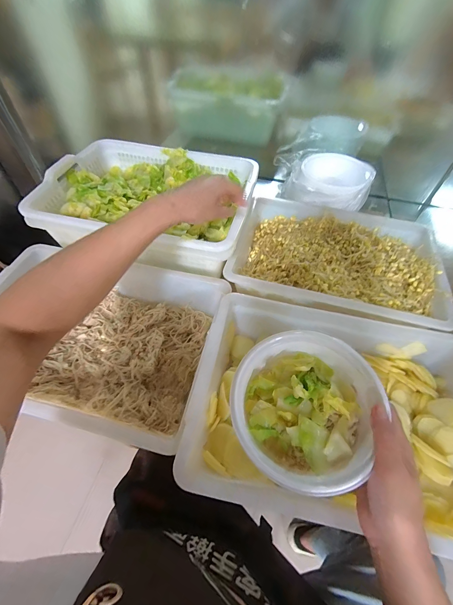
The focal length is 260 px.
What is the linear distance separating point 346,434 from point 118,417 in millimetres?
299

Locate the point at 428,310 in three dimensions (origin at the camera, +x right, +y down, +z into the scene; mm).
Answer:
(356, 15, 461)

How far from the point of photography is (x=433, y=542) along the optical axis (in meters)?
0.272

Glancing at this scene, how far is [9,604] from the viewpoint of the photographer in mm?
162

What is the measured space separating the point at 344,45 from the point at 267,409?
1.690 metres

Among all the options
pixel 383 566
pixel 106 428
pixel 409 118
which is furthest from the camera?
pixel 409 118

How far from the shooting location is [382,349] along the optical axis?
43.3 cm

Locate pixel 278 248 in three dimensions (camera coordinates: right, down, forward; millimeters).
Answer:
(114, -119, 577)

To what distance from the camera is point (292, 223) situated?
23.65 inches

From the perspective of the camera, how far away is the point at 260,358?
327 millimetres

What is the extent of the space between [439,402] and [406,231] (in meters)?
0.356

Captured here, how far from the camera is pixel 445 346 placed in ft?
1.356

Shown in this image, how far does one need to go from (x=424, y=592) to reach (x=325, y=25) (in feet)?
5.799

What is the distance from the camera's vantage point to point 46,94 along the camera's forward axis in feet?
6.352

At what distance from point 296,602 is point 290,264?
22.19 inches

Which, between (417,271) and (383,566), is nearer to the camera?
(383,566)

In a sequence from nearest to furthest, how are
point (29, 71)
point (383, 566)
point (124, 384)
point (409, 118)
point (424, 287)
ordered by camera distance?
point (383, 566)
point (124, 384)
point (424, 287)
point (409, 118)
point (29, 71)

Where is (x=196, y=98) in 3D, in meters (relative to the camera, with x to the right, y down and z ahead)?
(-0.101, -0.675, 0.873)

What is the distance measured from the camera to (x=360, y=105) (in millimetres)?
1091

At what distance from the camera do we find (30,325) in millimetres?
254

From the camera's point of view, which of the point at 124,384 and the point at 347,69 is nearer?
the point at 124,384

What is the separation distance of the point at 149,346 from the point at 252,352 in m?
0.205

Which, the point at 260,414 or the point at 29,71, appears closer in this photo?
the point at 260,414
